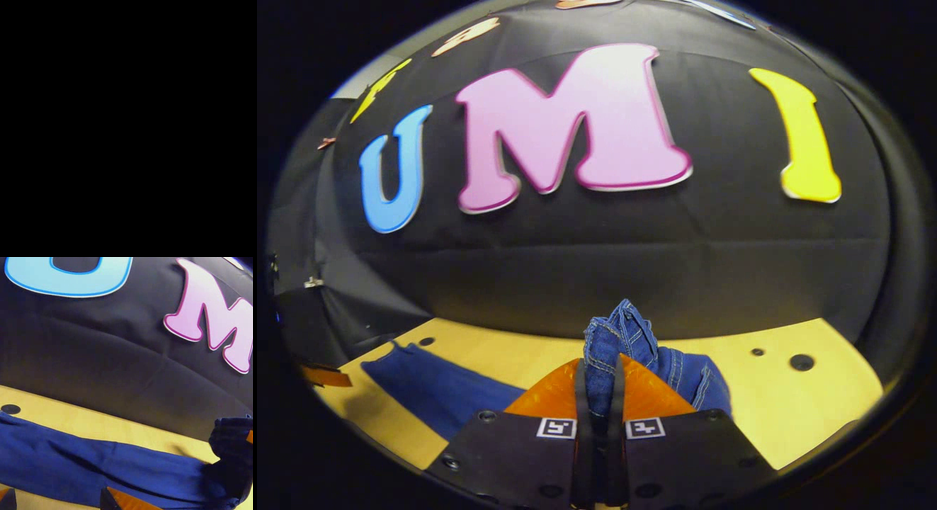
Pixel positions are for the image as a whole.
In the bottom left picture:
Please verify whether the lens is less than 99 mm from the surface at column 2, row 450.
nope
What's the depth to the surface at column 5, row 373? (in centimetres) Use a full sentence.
In camera coordinates, the surface at column 5, row 373 has a depth of 45 cm.
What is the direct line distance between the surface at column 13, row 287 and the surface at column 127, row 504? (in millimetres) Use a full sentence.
The estimated distance from the surface at column 127, row 504 to the surface at column 13, row 287 is 494 mm.
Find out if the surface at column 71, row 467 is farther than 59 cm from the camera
nope
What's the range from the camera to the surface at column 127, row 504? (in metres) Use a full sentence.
Seen from the camera, the surface at column 127, row 504 lies at a depth of 0.10 m.
